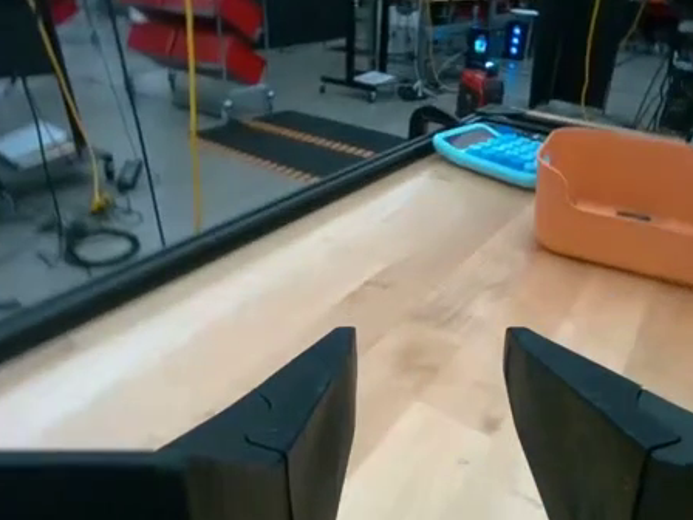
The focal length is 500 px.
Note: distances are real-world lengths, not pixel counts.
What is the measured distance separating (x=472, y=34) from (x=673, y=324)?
15.973 ft

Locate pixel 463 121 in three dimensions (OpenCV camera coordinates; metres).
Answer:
(0.166, -0.196, 0.697)

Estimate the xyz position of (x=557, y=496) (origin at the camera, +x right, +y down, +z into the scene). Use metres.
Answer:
(0.035, 0.039, 0.079)

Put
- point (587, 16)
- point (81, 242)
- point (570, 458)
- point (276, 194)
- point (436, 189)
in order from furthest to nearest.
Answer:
1. point (587, 16)
2. point (276, 194)
3. point (81, 242)
4. point (436, 189)
5. point (570, 458)

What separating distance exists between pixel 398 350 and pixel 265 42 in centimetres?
397.4

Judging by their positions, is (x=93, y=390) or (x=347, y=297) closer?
(x=93, y=390)

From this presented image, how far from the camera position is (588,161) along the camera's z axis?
47.9cm

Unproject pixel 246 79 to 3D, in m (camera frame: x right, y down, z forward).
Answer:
(-0.709, -1.298, 3.691)

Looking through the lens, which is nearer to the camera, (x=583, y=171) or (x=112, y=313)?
(x=112, y=313)

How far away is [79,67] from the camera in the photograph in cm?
364.7

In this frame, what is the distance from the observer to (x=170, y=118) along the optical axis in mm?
3630

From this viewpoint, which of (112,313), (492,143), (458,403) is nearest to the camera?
(458,403)

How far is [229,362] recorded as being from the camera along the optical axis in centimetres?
31.2

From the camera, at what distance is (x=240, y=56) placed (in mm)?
3598

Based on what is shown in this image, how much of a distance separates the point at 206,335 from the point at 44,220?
7.623 feet

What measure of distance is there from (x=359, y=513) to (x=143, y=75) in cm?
447.3

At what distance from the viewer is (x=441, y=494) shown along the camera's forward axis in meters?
0.23

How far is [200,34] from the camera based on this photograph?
3526 millimetres

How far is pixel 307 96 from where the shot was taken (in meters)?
4.25

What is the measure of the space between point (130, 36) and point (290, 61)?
1.95 m

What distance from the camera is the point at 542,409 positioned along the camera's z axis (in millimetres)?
84

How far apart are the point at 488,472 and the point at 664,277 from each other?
248mm

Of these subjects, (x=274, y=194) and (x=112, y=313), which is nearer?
(x=112, y=313)
